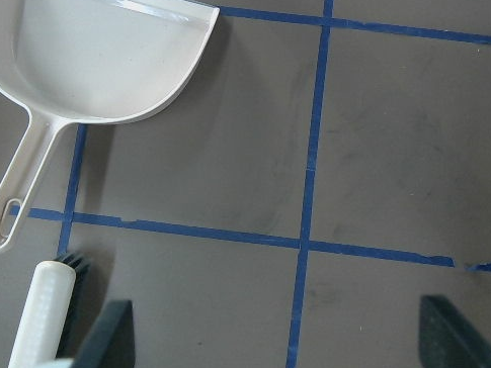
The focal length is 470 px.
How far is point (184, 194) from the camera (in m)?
0.485
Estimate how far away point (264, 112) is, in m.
0.494
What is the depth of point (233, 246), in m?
0.479
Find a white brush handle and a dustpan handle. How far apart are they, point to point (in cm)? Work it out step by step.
White brush handle: pixel (53, 280), depth: about 42.3 cm
Dustpan handle: pixel (17, 189), depth: about 44.7 cm
Gap in the image plane: about 9.1 cm
Depth gap = 44.7 - 42.3 = 2.4 cm
Straight-line distance = sqrt(gap in the image plane^2 + depth gap^2) = sqrt(9.1^2 + 2.4^2) = 9.4 cm
